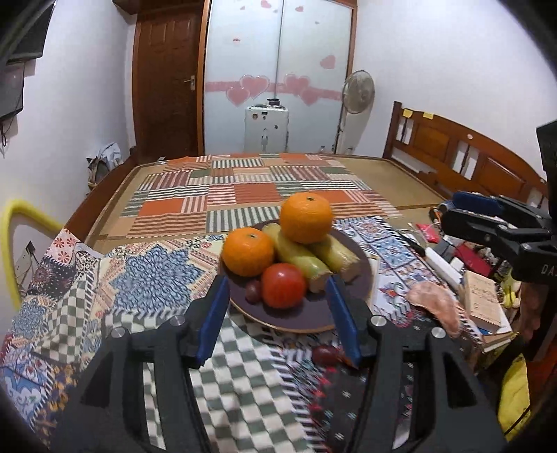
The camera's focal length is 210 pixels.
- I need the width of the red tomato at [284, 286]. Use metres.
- 0.048 m
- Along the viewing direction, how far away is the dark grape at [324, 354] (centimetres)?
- 17.3 cm
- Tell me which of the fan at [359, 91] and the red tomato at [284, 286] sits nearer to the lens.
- the red tomato
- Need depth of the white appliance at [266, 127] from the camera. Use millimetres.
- 1650 mm
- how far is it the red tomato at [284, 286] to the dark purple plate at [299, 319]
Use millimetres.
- 42 mm
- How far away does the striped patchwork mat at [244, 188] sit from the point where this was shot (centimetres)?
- 89.6 cm
